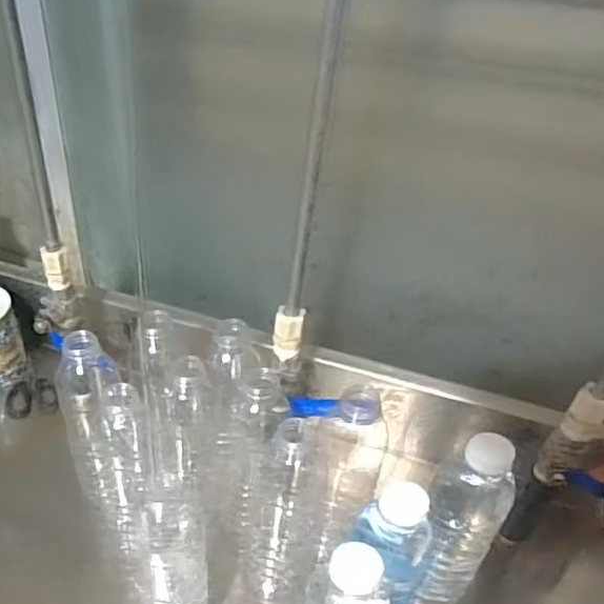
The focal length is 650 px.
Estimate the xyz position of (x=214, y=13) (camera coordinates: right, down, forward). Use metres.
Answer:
(-0.118, -0.336, 0.864)

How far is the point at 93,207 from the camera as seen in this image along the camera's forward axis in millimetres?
806

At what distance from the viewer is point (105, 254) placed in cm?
84.4

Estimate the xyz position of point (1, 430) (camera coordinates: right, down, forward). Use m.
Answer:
(-0.407, 0.172, 0.801)

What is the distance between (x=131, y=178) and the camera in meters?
0.81

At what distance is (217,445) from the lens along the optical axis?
61.0 cm

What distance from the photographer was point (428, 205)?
70.9 cm

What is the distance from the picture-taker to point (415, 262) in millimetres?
729

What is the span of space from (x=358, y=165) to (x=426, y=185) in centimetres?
7.2

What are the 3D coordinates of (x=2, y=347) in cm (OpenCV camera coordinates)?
(-35.5, 5.3, 71.8)

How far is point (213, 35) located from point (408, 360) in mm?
467

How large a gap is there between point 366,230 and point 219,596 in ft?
1.35

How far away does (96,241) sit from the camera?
82.8 centimetres

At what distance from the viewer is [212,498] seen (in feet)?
1.98

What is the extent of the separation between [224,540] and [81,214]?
0.44m

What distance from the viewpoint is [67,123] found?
0.74 meters
